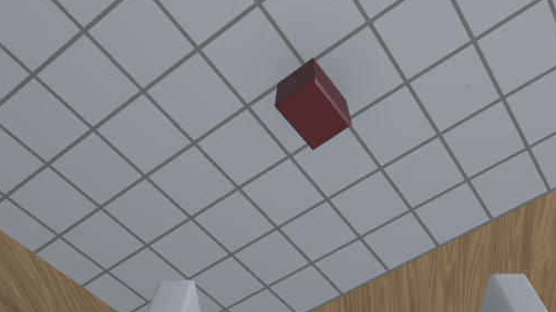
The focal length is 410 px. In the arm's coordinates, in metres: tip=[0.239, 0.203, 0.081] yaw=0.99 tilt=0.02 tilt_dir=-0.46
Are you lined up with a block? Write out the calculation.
Block: at (312, 104)
Where the gripper would land: (321, 115)
Gap right in the image ≈ -0.004 m
Gap up in the image ≈ 0.007 m
Image right, in the arm's axes = (cos(yaw), sin(yaw)) = (cos(0.99), sin(0.99)) = (0.549, 0.836)
Image up, in the arm's axes = (-sin(yaw), cos(yaw)) = (-0.836, 0.549)
Move = gap right × image right + gap up × image up = -0.004 × (0.549, 0.836) + 0.007 × (-0.836, 0.549) = (-0.008, 0.000) m
Target = tip + move = (0.239, 0.203) + (-0.008, 0.000) = (0.231, 0.203) m
Distance to move = √((-0.008)² + 0.000²) = 0.008 m
Lined up (within 0.02 m)? 0.008 < 0.02, so yes
